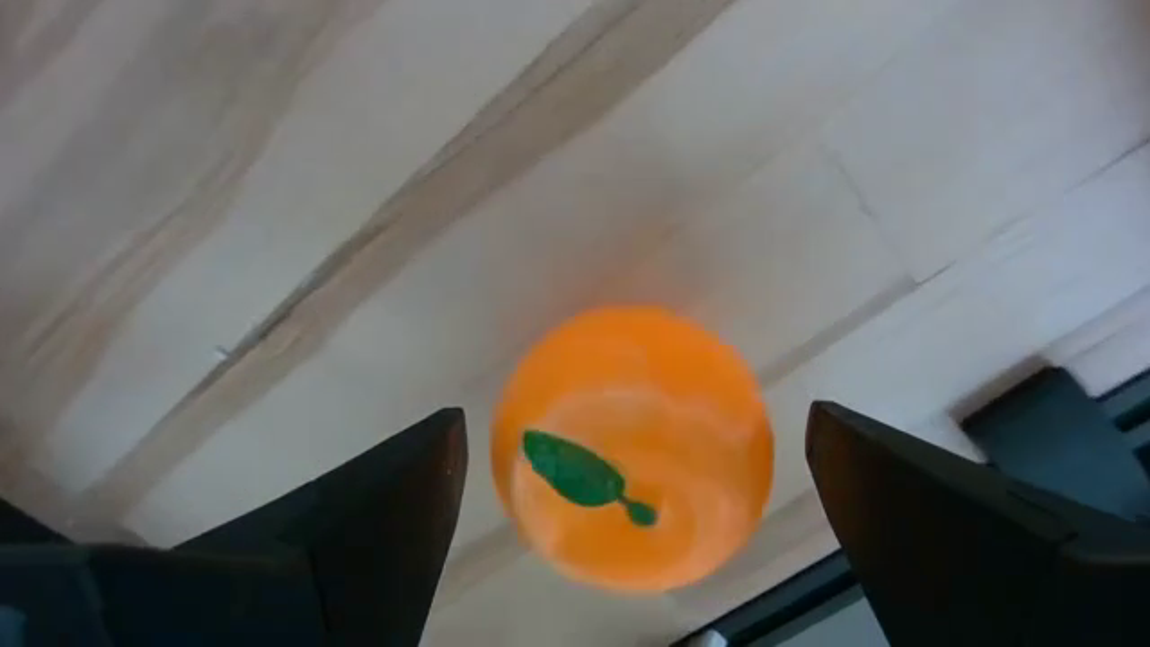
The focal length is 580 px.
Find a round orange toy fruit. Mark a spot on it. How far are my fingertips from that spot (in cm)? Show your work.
Where the fingertips would meet: at (634, 431), depth ≈ 11.0 cm
Round orange toy fruit: at (633, 443), depth ≈ 8.8 cm
Forward = object depth - fingertip depth = 8.8 - 11.0 = -2.2 cm
Right of the fingertips ≈ -0.2 cm
Down from the fingertips ≈ -0.2 cm
Distance = √(forward² + right² + down²) = √((-2.2)² + (-0.2)² + (-0.2)²) = 2.2 cm
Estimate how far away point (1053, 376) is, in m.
0.133
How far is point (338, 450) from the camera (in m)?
0.144
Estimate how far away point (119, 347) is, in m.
0.132
